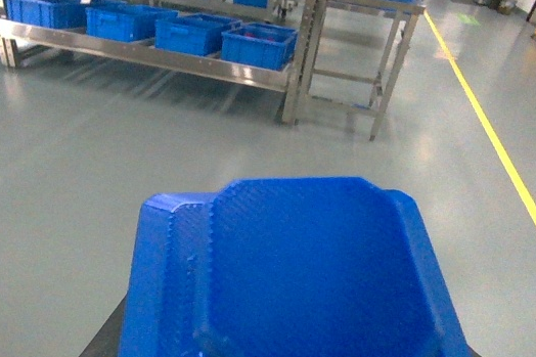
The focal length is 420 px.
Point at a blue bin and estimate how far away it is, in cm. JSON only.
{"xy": [275, 50], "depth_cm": 219.0}
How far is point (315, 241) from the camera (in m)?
0.064
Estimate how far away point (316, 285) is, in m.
0.062
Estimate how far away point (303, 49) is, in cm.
224.3
